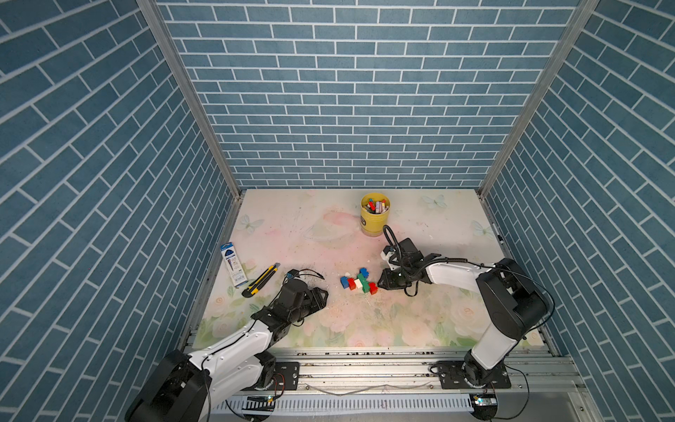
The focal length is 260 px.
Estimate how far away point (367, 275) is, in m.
0.95
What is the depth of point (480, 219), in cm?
114.8
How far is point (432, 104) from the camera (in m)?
0.94
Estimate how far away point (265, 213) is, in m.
1.15
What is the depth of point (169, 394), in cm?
44.3
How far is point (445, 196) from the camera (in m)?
1.24
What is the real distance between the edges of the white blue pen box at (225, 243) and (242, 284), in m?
0.20
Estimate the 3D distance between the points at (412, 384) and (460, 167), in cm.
88.0
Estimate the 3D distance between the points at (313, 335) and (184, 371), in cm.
42.8
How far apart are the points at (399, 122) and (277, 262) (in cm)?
71.4
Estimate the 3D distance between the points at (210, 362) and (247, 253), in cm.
59.1
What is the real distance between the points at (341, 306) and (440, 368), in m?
0.35
